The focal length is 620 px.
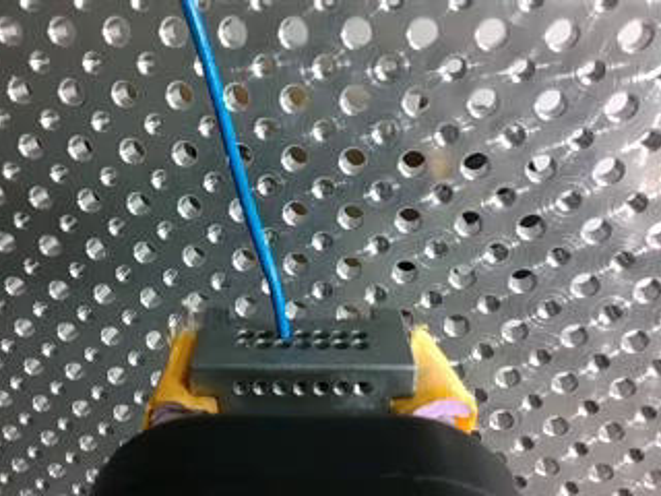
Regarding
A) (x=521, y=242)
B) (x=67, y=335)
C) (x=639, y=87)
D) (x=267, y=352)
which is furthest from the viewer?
(x=67, y=335)

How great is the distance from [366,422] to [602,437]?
0.197 metres

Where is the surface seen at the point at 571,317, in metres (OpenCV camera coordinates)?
(0.085, 0.025, 0.225)

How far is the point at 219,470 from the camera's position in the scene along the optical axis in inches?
2.90

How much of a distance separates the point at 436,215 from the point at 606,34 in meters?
0.073

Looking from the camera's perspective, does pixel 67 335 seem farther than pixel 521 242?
Yes

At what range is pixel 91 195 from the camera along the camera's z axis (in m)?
0.234

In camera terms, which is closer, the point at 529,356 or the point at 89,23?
the point at 89,23

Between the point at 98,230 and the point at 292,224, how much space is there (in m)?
0.078

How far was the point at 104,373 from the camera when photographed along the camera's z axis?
26.7 centimetres

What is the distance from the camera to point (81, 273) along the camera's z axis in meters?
0.249

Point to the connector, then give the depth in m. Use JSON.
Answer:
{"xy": [302, 360], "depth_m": 0.113}

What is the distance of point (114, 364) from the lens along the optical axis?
0.866 ft

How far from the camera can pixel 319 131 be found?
0.692 feet

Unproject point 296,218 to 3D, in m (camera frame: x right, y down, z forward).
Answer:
(-0.012, -0.011, 0.227)

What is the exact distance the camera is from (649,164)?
201 millimetres

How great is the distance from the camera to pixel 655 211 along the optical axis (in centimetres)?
20.7

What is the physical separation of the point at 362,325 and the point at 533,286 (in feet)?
0.387
